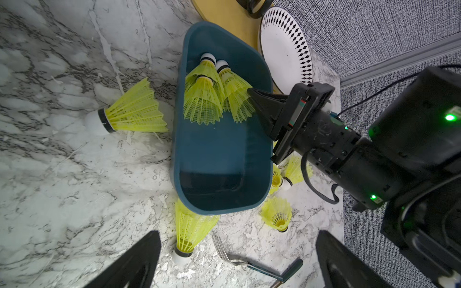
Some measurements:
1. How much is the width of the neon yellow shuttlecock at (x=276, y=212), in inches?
2.4 in
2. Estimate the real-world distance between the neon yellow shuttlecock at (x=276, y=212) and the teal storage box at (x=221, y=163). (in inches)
6.1 in
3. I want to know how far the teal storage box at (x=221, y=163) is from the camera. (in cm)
28.6 cm
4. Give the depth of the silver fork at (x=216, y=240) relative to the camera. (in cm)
27.1 cm
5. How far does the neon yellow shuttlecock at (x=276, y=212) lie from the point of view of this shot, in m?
0.333 m
